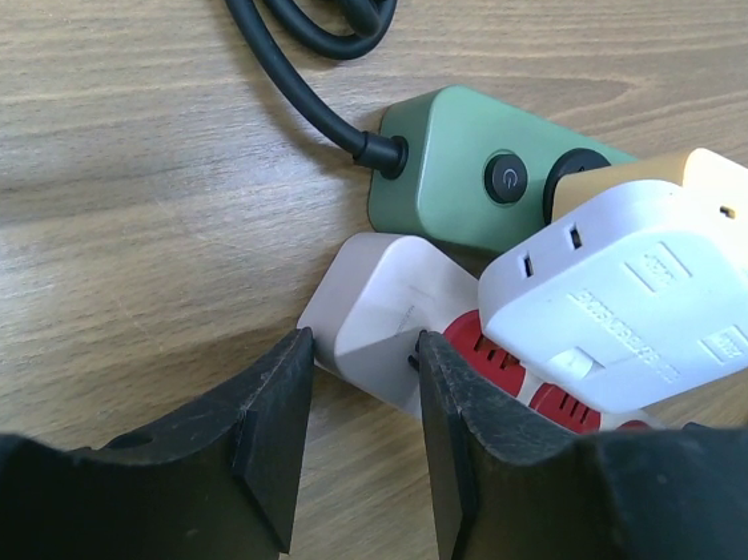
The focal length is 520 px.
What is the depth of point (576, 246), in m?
0.113
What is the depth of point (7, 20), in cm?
12.1
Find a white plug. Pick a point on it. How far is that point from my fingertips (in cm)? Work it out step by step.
Where the fingertips would meet: at (365, 339), depth ≈ 14.9 cm
White plug: at (623, 302), depth ≈ 11.5 cm
Ahead = object depth - fingertip depth = 11.5 - 14.9 = -3.4 cm
Right of the fingertips ≈ 5.9 cm
Down from the fingertips ≈ -1.2 cm
Straight-line distance = sqrt(ahead^2 + right^2 + down^2) = sqrt((-3.4)^2 + 5.9^2 + (-1.2)^2) = 6.9 cm
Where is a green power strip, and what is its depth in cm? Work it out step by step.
Location: (478, 149)
Opposite edges: (487, 252), (515, 107)
Size in the image = sqrt((515 - 487)^2 + (252 - 107)^2) = 148 px
Real size ≈ 4.5 cm
Depth = focal length * real size / size in the image = 520 * 4.5 / 148 = 15.8 cm
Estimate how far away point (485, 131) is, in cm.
15.4
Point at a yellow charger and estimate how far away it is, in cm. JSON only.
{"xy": [730, 188], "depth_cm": 13.3}
